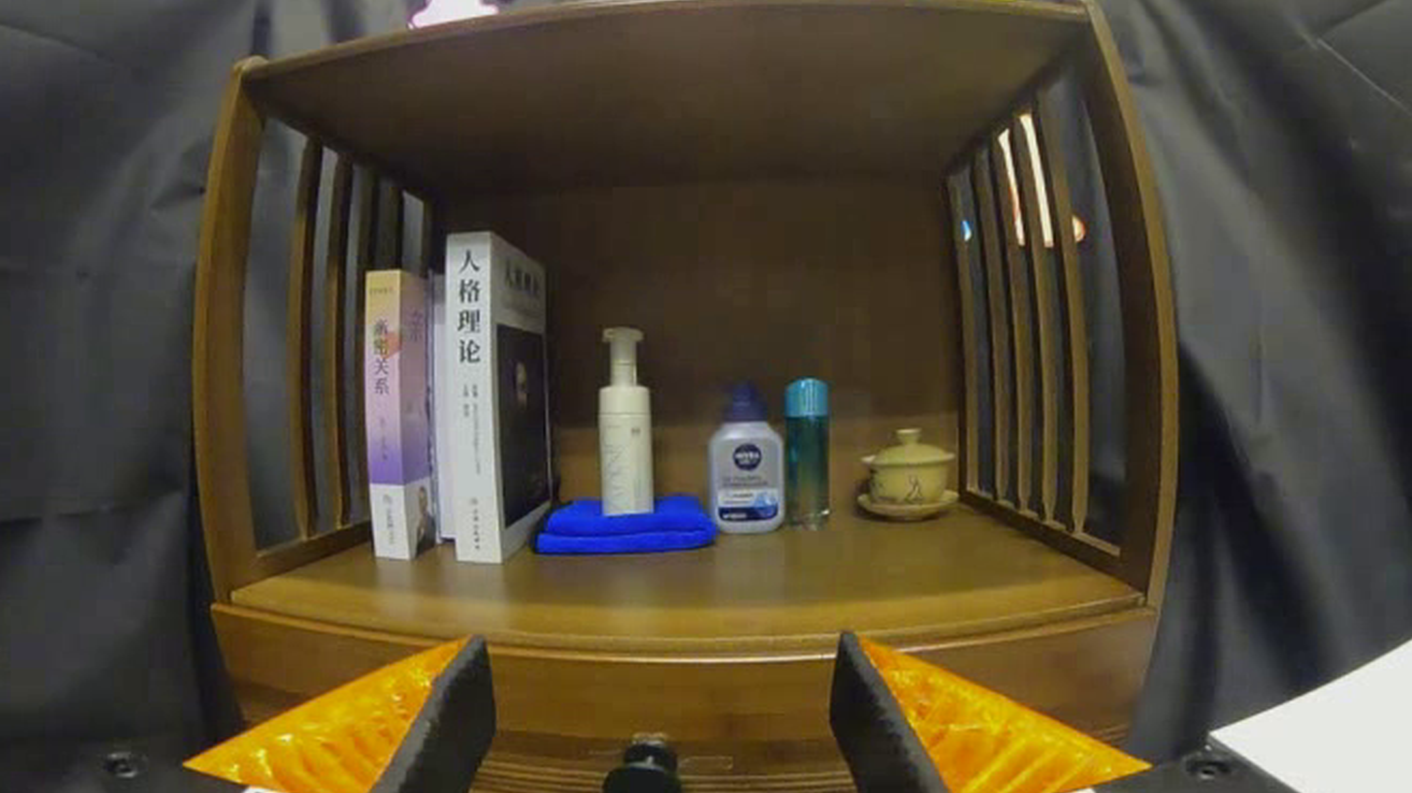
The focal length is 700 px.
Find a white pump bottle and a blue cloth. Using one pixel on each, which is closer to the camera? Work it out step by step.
White pump bottle: pixel (622, 402), depth: about 57.7 cm
Blue cloth: pixel (583, 531), depth: about 51.0 cm
Depths: 51.0 < 57.7
Closer to the camera: blue cloth
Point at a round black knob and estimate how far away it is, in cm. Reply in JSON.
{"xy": [639, 785], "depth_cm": 26.6}
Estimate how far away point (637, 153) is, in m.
0.59
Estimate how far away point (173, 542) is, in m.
0.74
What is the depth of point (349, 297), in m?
0.52
